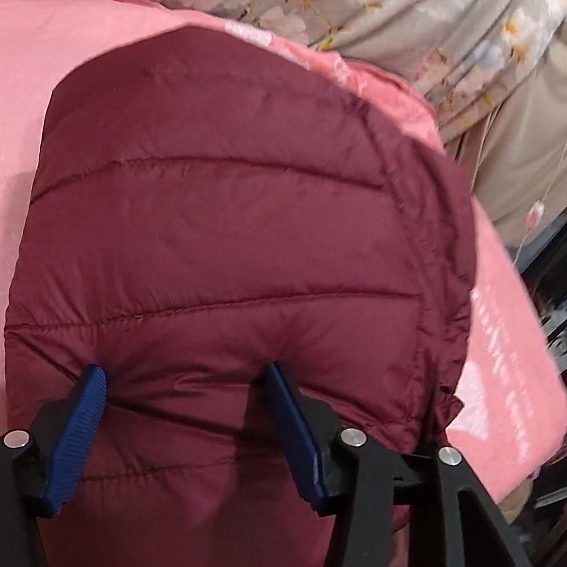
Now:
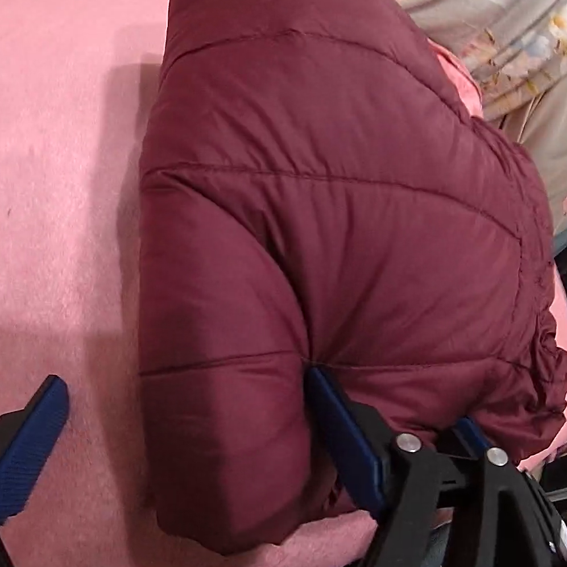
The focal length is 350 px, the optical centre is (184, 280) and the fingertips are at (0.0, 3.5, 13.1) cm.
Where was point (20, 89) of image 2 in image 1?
out of view
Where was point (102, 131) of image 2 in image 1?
[3, 255]
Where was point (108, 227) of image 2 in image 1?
[2, 356]
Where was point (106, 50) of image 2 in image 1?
[16, 158]
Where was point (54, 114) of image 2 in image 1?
out of view
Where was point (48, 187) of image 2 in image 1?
out of view
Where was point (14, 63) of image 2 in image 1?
out of view
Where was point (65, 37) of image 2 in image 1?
out of view
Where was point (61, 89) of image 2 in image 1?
out of view
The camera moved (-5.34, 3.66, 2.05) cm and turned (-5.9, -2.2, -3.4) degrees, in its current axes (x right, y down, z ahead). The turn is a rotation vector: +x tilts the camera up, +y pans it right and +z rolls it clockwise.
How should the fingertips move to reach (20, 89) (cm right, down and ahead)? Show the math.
In image 1: out of view, so can't triangulate
Depth by eye ≈ 16.1 cm
Right of the camera ≈ -9.3 cm
Down from the camera ≈ -10.9 cm
From the fingertips = (right, down, depth) − fingertips = (-9.3, -10.9, 16.1) − (0.0, 3.5, 13.1) = (-9.3, -14.4, 3.0) cm
Between the fingers? no
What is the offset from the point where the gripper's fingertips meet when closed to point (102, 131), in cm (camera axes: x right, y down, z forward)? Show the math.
In image 1: (3, 255)
Lens distortion: too large to triangulate
Depth by eye ≈ 16.0 cm
Right of the camera ≈ -4.1 cm
Down from the camera ≈ -7.4 cm
From the fingertips = (right, down, depth) − fingertips = (-4.1, -7.4, 16.0) − (0.0, 3.5, 13.1) = (-4.1, -10.9, 2.9) cm
Between the fingers? no
